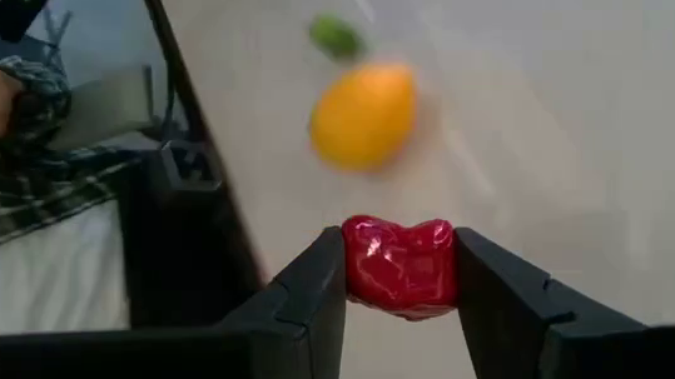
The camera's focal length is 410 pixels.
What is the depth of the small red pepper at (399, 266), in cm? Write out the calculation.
Actual span ~ 2.2 cm
Edges: (399, 225), (399, 315)
Span in pixels = 315 - 225 = 90 px
Distance = focal length * actual span / span in pixels = 410 * 2.2 / 90 = 10.0 cm
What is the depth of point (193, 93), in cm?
40.0
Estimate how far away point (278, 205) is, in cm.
33.0
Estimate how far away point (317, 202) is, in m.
0.313
